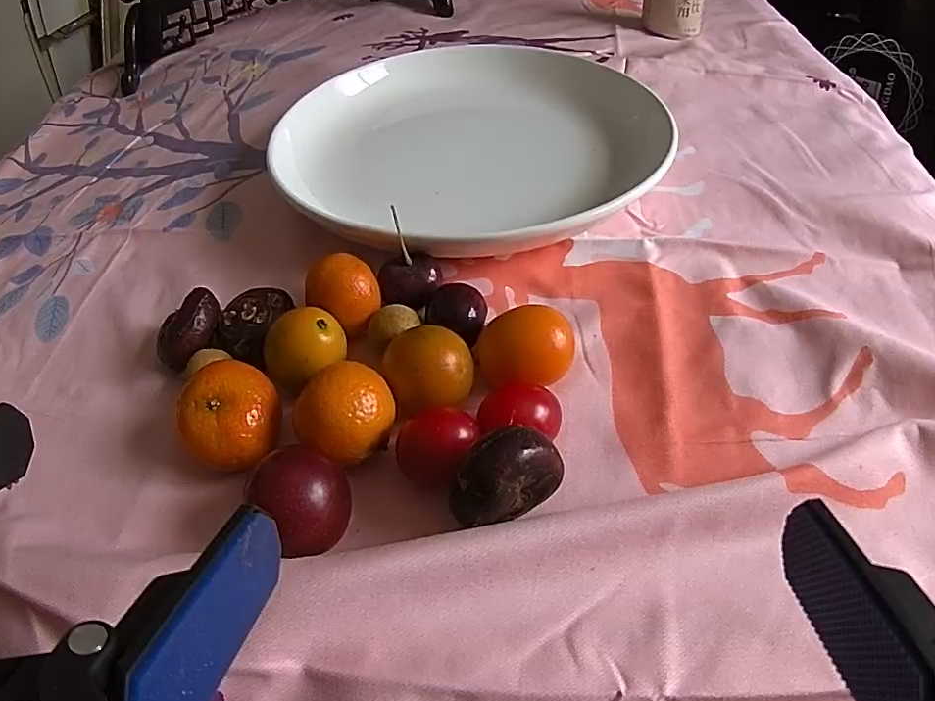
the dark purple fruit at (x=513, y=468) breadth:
0.029 metres
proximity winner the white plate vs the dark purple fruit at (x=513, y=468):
the dark purple fruit
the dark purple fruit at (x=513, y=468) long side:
0.042 metres
